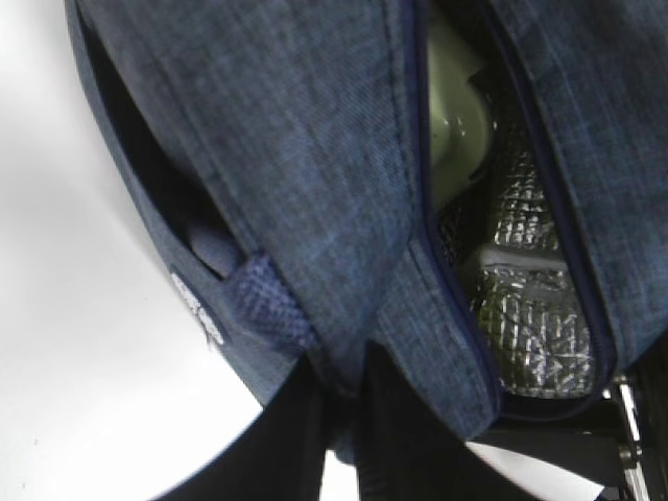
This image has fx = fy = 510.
Query: I'd like the distance from the camera to the spot at (285, 394).
Result: Close to 9.2 centimeters.
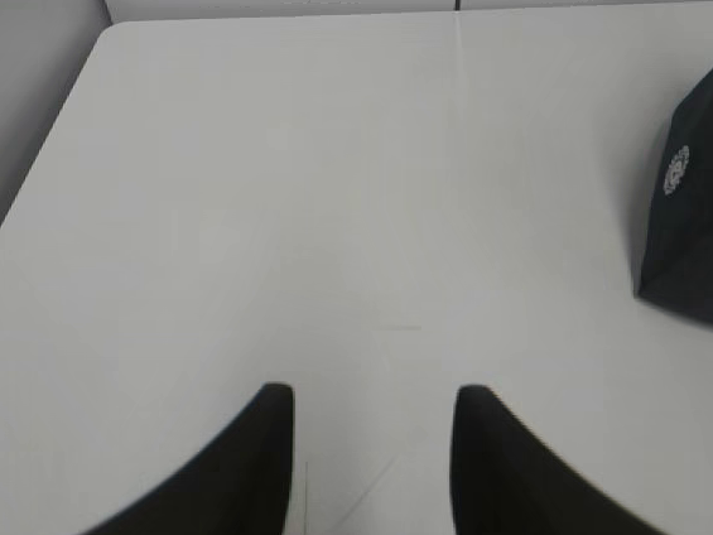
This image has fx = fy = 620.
Query: I'd like the distance from the camera to the spot at (385, 501).
Result: Close to 34.1 centimeters.
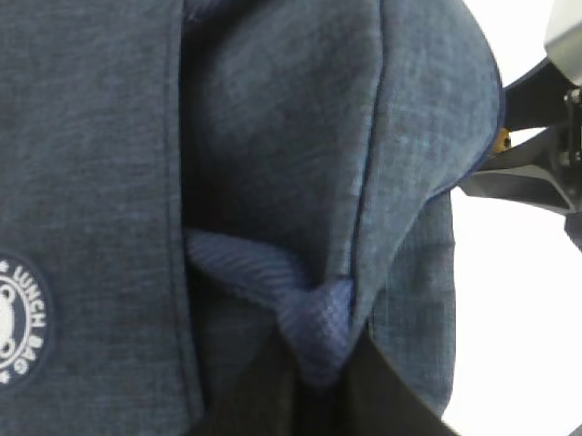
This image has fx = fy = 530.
Query: I'd like the distance from the camera to the spot at (287, 410).
Result: Close to 7.9 centimeters.
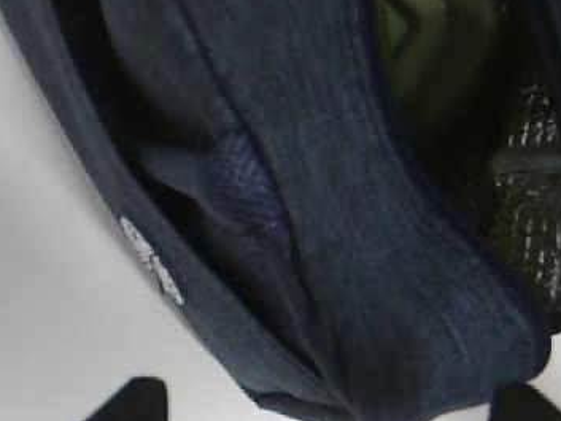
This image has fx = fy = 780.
Query: I'd like the distance from the camera to the spot at (189, 351).
Result: Close to 32.2 centimeters.
